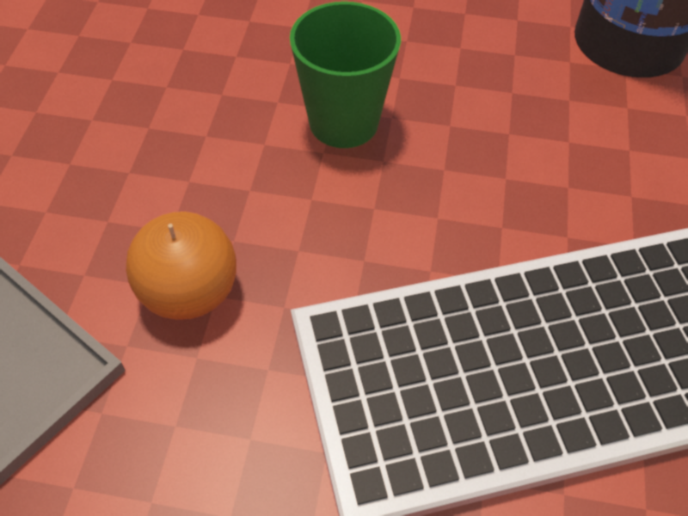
- I'm trying to tell which is farther from the camera, the cup seen at (344, 49) or the keyboard seen at (500, 377).
- the cup
- I'm trying to tell which is farther from the camera, point (76, 281) or point (353, 467).
- point (76, 281)
- I'm trying to tell which is farther from the camera, point (579, 66) or point (637, 420).
- point (579, 66)
- I'm trying to tell which is farther from the camera, point (199, 274) or point (313, 59).
- point (313, 59)
